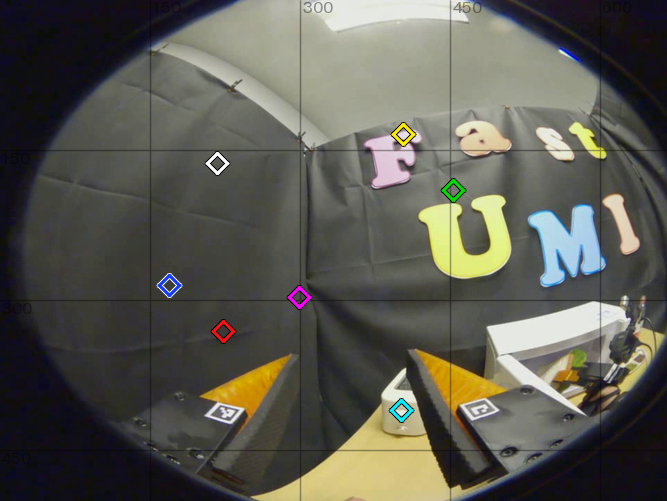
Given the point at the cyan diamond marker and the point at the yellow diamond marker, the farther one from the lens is the point at the yellow diamond marker.
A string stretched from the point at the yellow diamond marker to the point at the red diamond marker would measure 126 cm.
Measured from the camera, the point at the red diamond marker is 55 cm away.
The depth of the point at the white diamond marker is 67 cm.
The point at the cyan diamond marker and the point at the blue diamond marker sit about 66 cm from each other.
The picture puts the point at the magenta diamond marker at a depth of 86 cm.
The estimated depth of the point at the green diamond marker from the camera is 79 cm.
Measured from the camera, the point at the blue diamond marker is 45 cm away.
